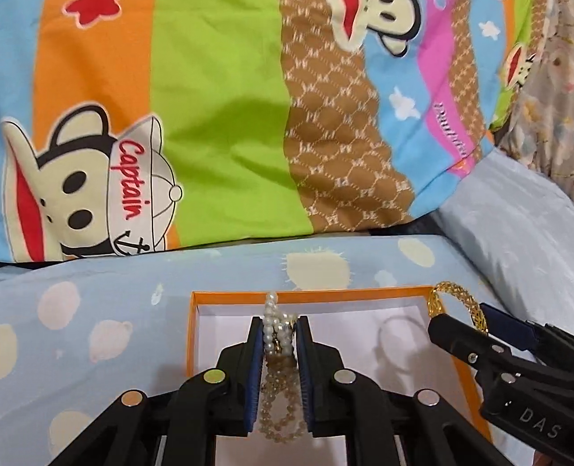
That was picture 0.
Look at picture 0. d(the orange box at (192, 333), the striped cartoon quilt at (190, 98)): 0.220 meters
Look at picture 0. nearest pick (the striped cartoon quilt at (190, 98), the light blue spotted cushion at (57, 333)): The light blue spotted cushion
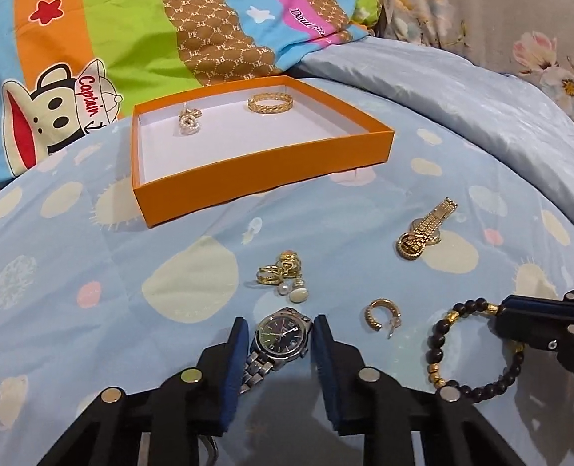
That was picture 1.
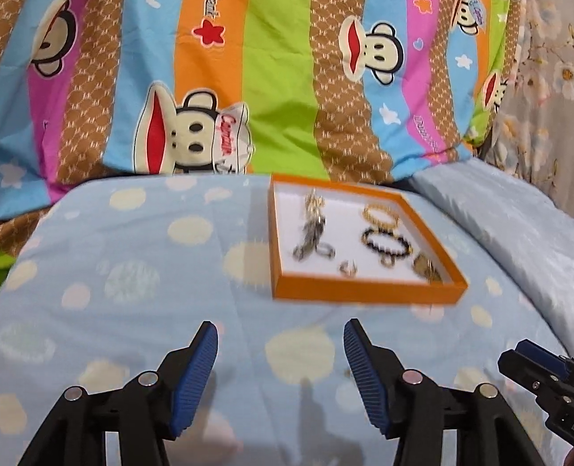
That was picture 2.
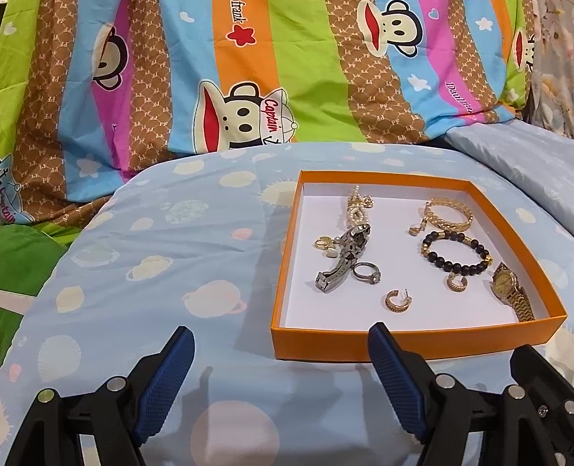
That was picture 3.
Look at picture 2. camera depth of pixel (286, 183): 0.379 meters
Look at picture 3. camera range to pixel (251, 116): 0.513 meters
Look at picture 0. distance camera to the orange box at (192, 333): 0.162 meters
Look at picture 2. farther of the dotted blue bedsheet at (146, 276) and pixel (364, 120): Pixel (364, 120)
